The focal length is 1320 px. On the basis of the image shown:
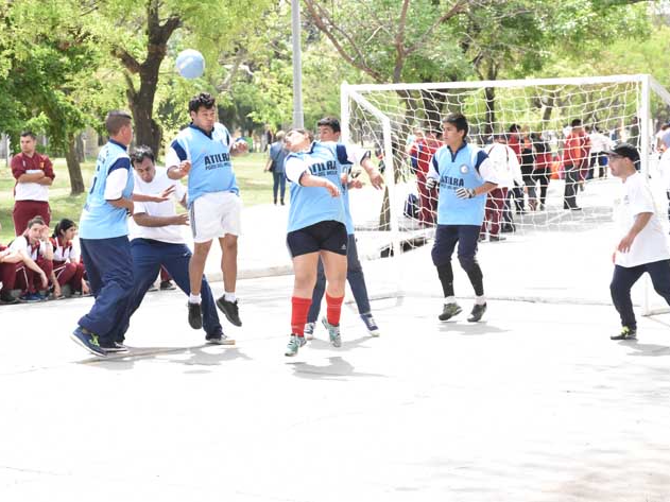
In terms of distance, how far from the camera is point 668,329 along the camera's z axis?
11323mm

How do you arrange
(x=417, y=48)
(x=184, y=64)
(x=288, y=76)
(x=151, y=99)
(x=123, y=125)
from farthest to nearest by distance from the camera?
(x=288, y=76)
(x=151, y=99)
(x=417, y=48)
(x=184, y=64)
(x=123, y=125)

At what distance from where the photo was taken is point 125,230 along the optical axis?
33.2ft

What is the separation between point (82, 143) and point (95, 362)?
51.5m

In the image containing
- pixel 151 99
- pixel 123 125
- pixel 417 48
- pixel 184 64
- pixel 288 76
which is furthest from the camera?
pixel 288 76

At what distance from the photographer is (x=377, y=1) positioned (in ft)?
79.4

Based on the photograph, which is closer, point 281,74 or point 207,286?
point 207,286

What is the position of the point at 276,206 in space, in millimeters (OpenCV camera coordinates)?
(-1389, -1061, 31286)

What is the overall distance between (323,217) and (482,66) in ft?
95.8

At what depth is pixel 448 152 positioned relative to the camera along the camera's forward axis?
39.1 ft

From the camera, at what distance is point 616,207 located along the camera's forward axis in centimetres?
1107

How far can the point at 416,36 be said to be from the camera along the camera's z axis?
79.9ft

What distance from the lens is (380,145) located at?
15.9 m

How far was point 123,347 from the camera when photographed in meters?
10.4

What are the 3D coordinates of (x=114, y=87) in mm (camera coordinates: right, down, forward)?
(-4967, -3678, 29551)

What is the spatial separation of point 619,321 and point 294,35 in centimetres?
990

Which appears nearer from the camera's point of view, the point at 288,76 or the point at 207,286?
the point at 207,286

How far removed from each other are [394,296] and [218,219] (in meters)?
3.72

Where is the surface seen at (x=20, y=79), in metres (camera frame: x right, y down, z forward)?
(-6.44, -3.53, 26.91)

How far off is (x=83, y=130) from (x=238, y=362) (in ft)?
66.2

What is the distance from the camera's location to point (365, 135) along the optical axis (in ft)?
52.3

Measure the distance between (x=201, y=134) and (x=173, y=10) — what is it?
1549cm

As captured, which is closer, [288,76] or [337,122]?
[337,122]
